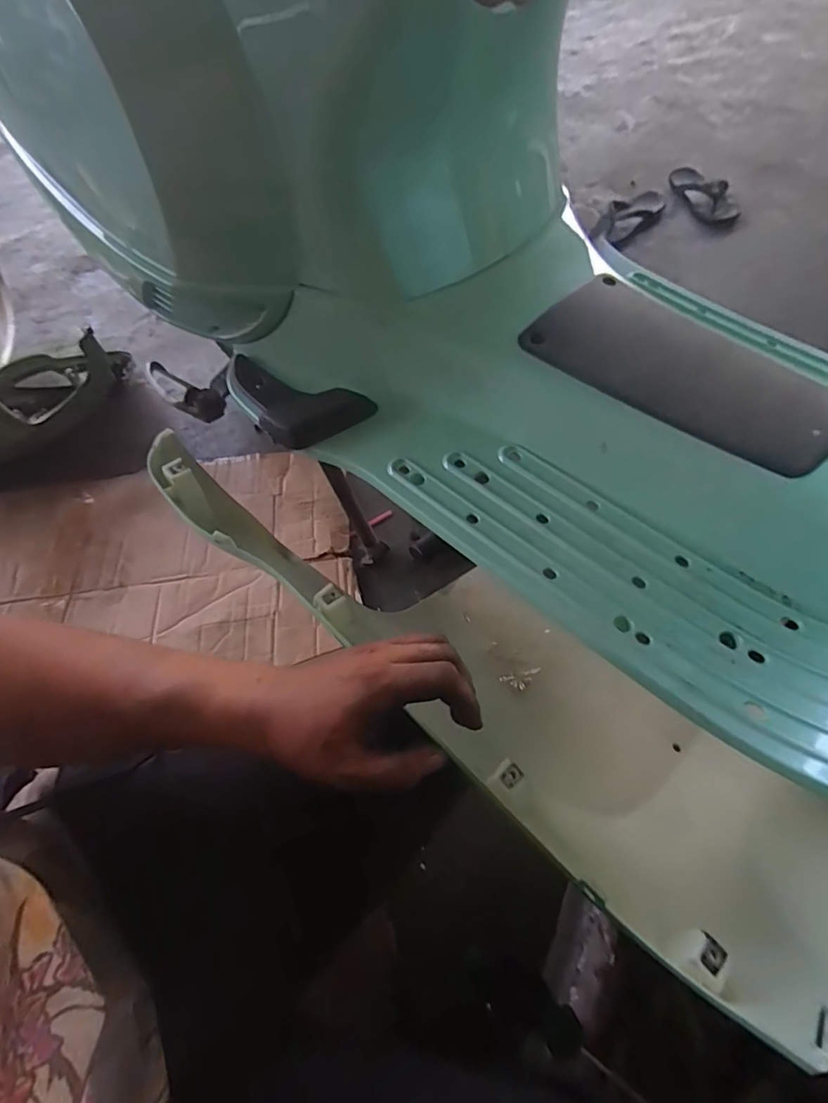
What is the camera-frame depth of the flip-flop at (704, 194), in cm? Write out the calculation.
Edge pixels: (683, 166), (732, 225)
Real size parallel to the image plane ≈ 19.5 cm
Apparent size = √((732 - 683)² + (225 - 166)²) = 77 px
Focal length ≈ 510 px
Depth = focal length · real size / apparent size = 510 · 19.5 / 77 = 129.2 cm
